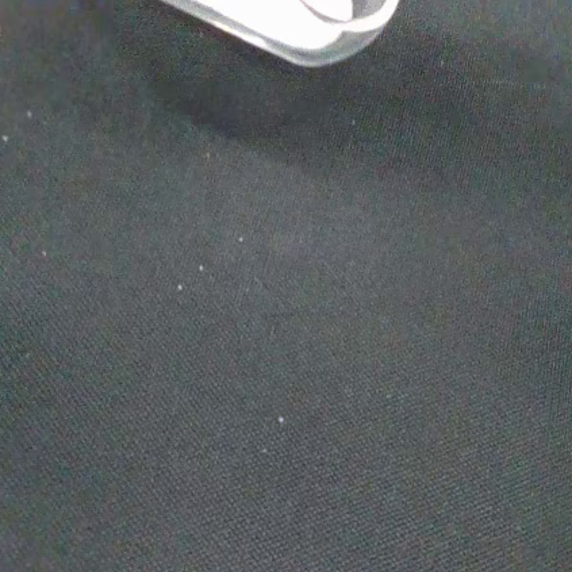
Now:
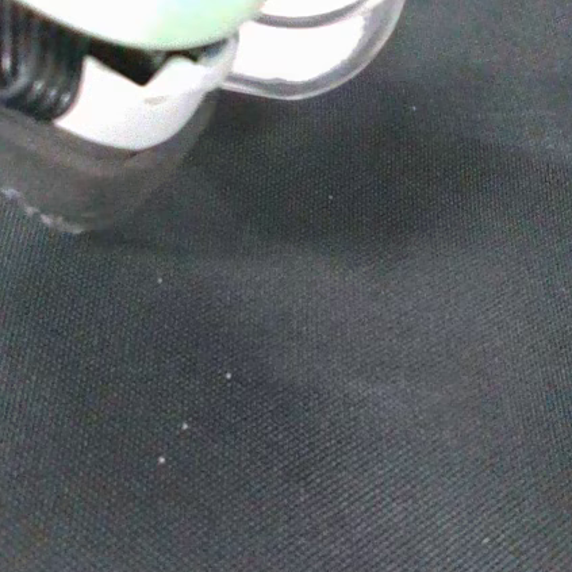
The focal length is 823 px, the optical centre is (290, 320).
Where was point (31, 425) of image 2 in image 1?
[96, 237]
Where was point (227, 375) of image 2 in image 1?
[240, 237]
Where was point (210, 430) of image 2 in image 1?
[217, 273]
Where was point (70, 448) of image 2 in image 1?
[119, 260]
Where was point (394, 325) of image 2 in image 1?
[372, 231]
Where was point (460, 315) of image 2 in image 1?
[424, 236]
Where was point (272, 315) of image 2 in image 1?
[284, 202]
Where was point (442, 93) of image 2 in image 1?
[473, 51]
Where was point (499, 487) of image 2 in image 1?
[408, 364]
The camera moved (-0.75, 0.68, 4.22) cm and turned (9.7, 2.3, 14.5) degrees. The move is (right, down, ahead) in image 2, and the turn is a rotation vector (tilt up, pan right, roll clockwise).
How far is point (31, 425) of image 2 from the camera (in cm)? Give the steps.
Match in image 1: (96, 237)
Lens distortion: small
Without the rotation = (96, 237) rotated by (-9.7, -2.3, -14.5) degrees = (63, 431)
Parallax in x = 63 - 31 = 32 px
Pixels from centre = 63 - 290 = -227 px
Depth = (focal length * move right - pixels from centre * move ahead) / parallax = (823 * (-0.75) - (-227) * 4.22) / 32 = (-617.25 - (-957.94)) / 32 = 340.69 / 32 = 10.6 cm
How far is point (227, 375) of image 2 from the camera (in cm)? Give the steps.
Match in image 1: (240, 237)
Lens distortion: small
Without the rotation = (240, 237) rotated by (-9.7, -2.3, -14.5) degrees = (205, 395)
Parallax in x = 205 - 227 = -22 px
Pixels from centre = 205 - 290 = -85 px
Depth = (focal length * move right - pixels from centre * move ahead) / parallax = (823 * (-0.75) - (-85) * 4.22) / (-22) = (-617.25 - (-358.7)) / (-22) = -258.55 / (-22) = 11.8 cm
